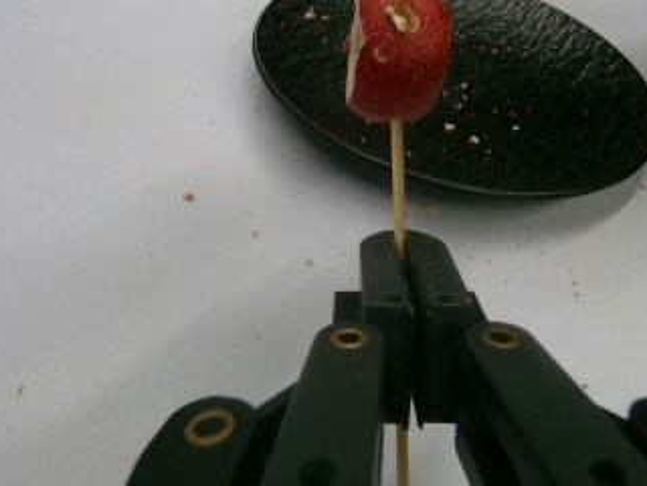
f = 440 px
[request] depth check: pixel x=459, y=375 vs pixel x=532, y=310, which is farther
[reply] pixel x=532, y=310
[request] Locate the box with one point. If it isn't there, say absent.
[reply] absent
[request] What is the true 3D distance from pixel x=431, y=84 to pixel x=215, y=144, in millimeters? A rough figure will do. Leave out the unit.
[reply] 133
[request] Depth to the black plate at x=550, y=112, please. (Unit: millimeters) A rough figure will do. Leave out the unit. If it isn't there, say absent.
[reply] 219
